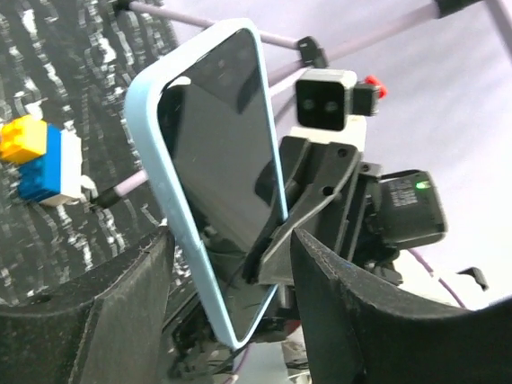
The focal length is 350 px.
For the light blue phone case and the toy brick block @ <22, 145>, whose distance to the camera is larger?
The toy brick block
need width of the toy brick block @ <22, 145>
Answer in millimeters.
Around 38 mm
